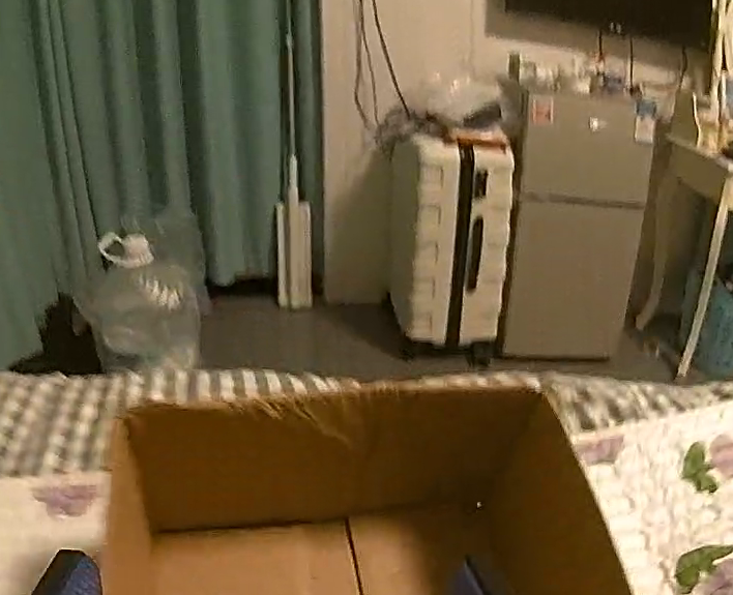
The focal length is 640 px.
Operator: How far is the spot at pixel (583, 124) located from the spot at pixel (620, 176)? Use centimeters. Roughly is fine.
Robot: Roughly 19 centimeters.
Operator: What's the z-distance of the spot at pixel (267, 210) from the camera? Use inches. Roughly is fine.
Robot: It's about 84 inches away.
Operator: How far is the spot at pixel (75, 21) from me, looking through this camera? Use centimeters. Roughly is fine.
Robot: About 180 centimeters.
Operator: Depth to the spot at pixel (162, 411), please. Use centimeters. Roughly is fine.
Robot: Approximately 27 centimeters.
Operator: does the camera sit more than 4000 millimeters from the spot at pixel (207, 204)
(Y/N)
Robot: N
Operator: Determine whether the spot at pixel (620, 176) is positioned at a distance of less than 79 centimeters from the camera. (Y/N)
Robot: N
